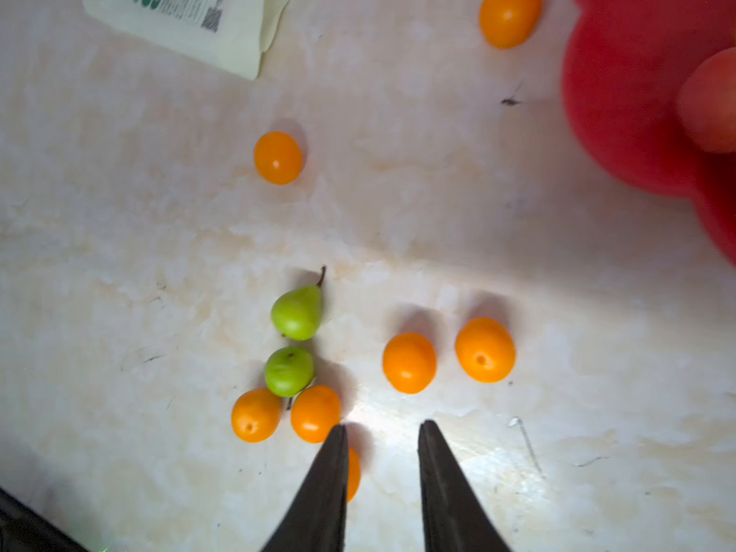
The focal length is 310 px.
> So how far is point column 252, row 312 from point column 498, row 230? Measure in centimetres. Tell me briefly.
Just about 18.6 cm.
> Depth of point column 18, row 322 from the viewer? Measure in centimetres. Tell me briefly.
That's 33.7 cm.
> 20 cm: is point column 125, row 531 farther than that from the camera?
Yes
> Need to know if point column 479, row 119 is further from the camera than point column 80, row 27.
No
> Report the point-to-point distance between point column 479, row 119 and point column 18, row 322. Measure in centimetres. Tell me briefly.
47.2 cm or so.
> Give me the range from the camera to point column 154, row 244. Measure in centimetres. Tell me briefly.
Its depth is about 27.4 cm.
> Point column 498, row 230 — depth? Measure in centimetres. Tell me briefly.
Estimated at 18.4 cm.
